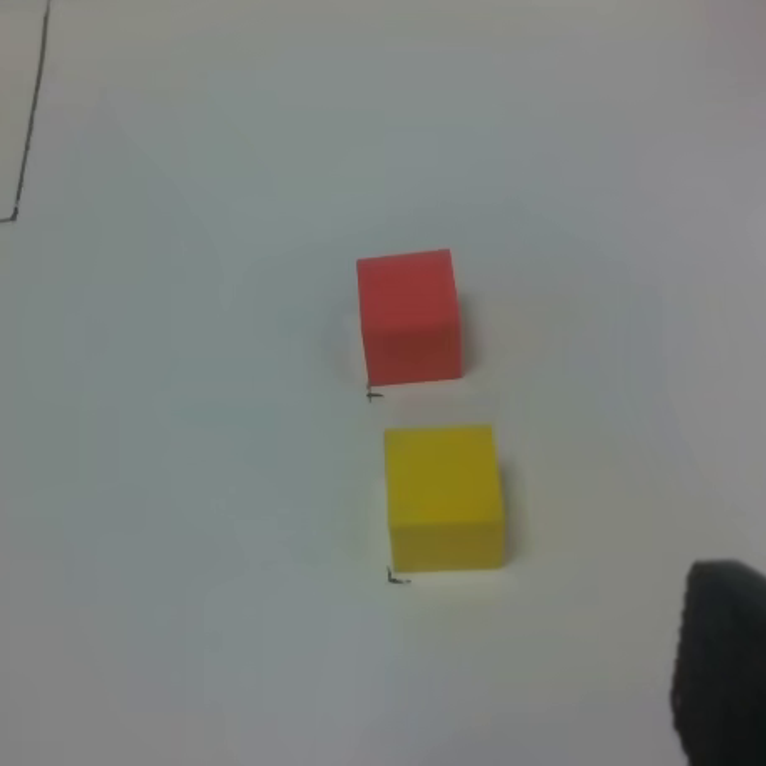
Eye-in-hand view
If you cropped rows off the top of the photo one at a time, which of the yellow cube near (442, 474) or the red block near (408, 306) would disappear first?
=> the red block
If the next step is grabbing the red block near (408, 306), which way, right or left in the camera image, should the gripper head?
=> right
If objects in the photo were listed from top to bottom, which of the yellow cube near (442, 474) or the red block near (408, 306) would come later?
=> the yellow cube
